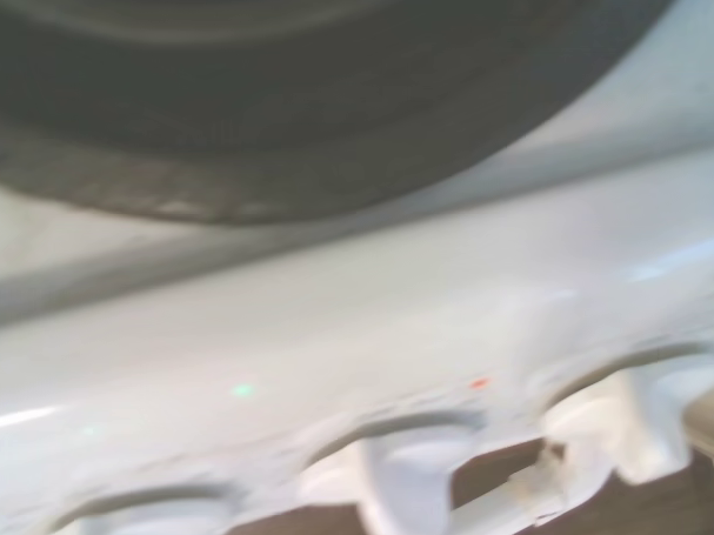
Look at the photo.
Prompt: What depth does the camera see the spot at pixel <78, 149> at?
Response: 14.5 cm

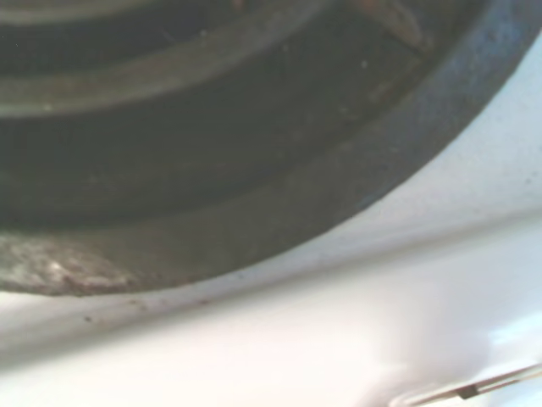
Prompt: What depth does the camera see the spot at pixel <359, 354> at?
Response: 10.3 cm

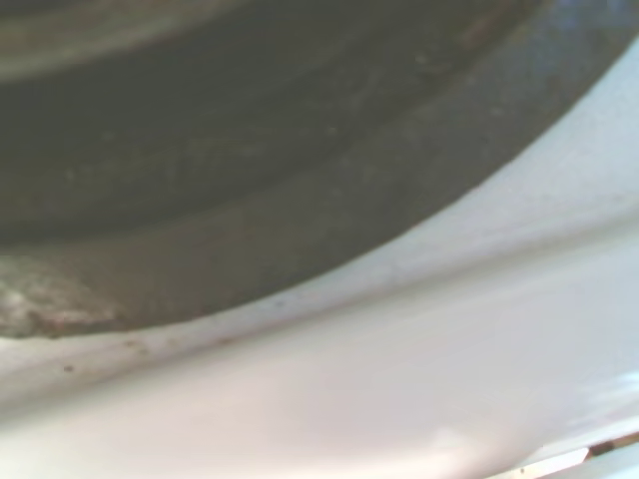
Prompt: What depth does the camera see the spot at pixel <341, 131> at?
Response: 8.4 cm

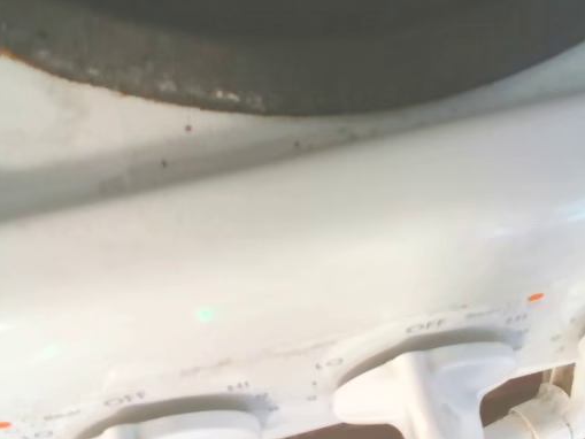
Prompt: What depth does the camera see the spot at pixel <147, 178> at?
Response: 13.6 cm

